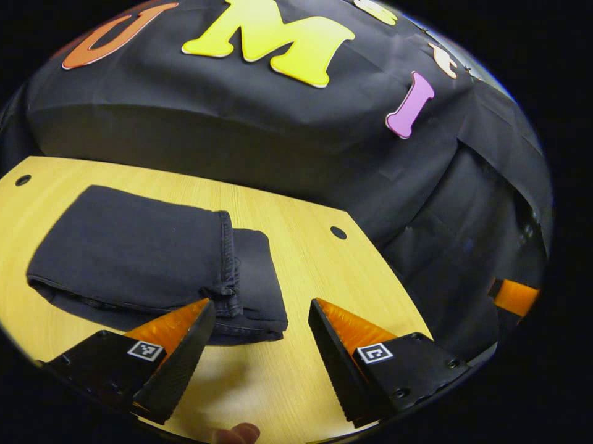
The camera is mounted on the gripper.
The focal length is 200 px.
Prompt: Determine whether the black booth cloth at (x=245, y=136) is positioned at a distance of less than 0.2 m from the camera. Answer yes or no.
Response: No

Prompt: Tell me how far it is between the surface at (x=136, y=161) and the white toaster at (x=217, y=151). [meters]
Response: I'd need a view that shows the white toaster, and this one doesn't.

